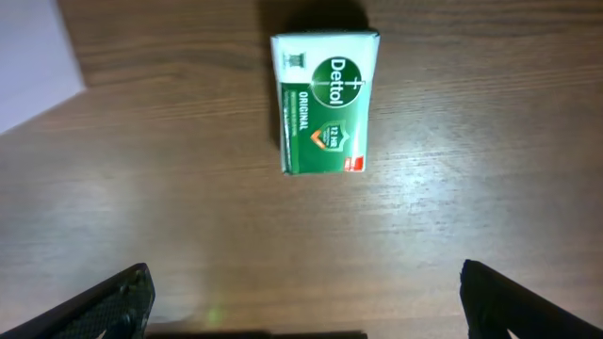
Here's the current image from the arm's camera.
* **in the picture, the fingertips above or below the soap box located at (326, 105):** below
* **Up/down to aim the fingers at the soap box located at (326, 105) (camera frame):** up
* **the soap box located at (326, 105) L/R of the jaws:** right
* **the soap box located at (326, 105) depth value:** 170 mm
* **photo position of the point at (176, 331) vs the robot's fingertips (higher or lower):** lower
